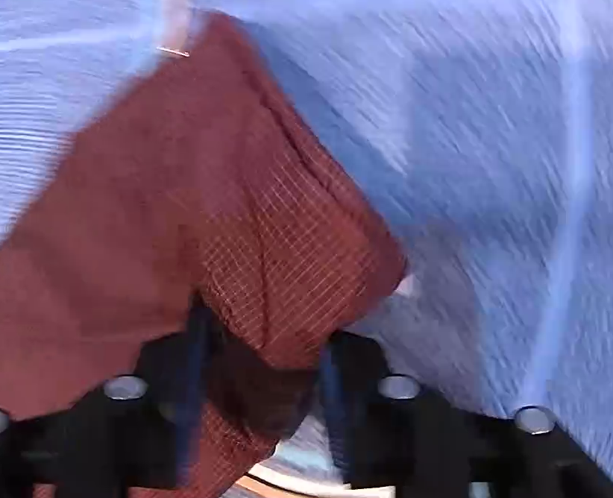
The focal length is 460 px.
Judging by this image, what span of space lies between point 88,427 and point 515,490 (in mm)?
71

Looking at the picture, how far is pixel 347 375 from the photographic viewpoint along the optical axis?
88mm

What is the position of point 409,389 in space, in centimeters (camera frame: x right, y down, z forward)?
(1.9, 2.7, 8.2)

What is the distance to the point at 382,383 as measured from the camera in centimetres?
8.4

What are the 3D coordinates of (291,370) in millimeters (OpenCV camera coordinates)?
(-3, 29, 107)

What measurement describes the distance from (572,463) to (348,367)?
48mm

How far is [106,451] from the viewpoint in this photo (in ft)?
0.203

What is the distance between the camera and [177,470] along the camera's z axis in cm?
6.9

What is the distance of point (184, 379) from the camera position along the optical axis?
0.083 metres

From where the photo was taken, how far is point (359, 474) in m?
0.070

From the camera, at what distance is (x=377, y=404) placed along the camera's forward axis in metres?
0.079

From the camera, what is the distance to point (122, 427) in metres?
0.070

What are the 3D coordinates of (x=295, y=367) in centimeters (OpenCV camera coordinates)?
(-0.2, 2.8, 10.7)

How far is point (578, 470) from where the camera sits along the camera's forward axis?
2.34 inches
